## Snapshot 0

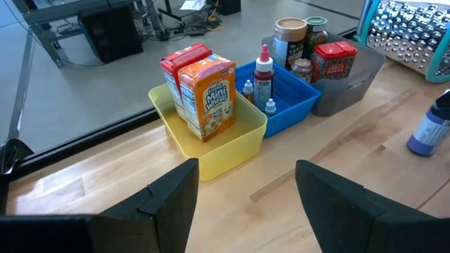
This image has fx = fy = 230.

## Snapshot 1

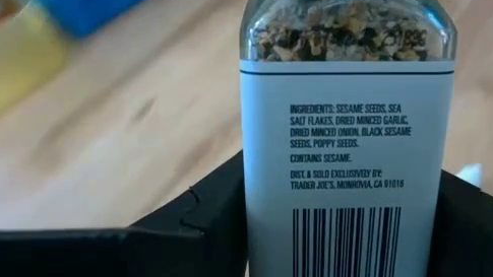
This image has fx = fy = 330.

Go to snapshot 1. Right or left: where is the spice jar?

Right.

